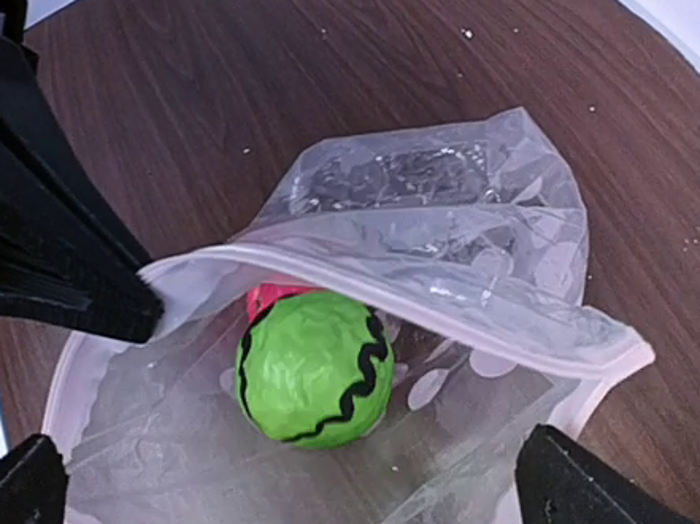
(1) Estimate the camera's range to the small green toy. Tell me briefly.
Solution: 23.3 centimetres.
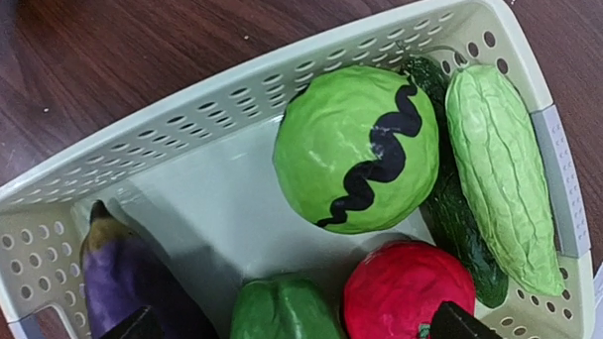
(2) Estimate the camera's range to the red toy fruit at (395, 293). Tell me briefly.
Solution: 13.9 centimetres.
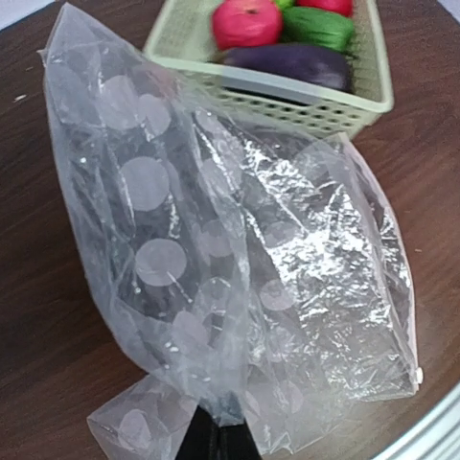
(3) Estimate the camera's range to the red round food at (241, 23). Tell me briefly.
Solution: 26.5 centimetres.
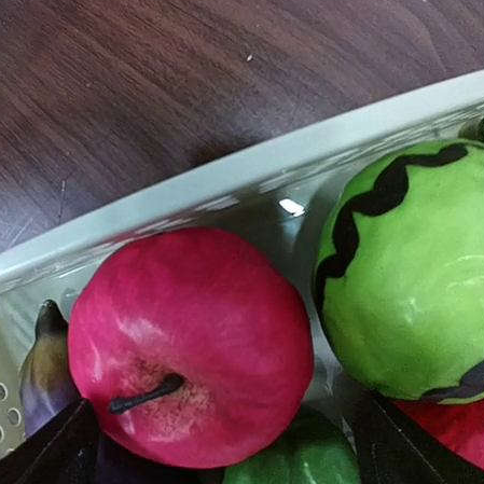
(4) Estimate the camera's range to the bumpy green gourd at (312, 454). Tell me briefly.
Solution: 10.9 centimetres.
